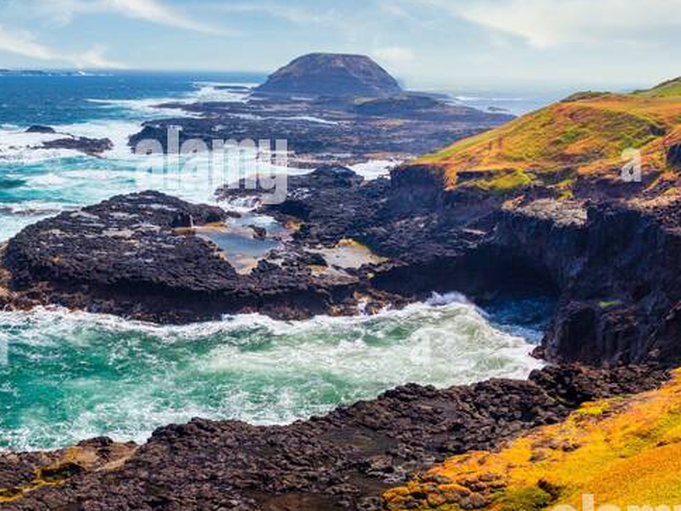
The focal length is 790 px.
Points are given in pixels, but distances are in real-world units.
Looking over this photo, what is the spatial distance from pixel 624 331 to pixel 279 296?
2499 centimetres

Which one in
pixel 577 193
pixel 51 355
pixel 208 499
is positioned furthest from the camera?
pixel 577 193

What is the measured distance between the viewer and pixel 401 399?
46.3 metres

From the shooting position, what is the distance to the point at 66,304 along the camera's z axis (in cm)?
6048

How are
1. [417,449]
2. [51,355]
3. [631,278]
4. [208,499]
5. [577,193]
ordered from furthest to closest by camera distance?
[577,193] > [631,278] > [51,355] > [417,449] > [208,499]

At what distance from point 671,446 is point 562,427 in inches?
280

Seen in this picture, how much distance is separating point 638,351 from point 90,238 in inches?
1861

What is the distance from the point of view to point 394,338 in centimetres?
6085

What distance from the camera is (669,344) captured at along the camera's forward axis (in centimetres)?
5134

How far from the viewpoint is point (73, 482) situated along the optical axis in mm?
35600

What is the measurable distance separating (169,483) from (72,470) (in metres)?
5.59

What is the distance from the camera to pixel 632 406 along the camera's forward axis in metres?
41.6

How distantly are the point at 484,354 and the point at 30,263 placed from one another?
3744 centimetres

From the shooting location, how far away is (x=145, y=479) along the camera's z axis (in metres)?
36.1

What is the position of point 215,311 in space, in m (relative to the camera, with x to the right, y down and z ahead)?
(-10.26, 4.50, 62.06)

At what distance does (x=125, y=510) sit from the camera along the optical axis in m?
33.4

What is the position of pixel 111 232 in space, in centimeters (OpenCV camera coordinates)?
(-2331, -224, 7644)

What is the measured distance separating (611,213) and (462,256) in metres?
13.5

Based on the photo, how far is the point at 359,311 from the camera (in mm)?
66493

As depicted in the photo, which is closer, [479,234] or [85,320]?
[85,320]

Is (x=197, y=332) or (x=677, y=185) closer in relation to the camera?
(x=197, y=332)

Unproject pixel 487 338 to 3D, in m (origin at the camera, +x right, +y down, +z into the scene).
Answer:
(10.63, 6.29, 62.85)

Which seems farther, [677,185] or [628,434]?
[677,185]
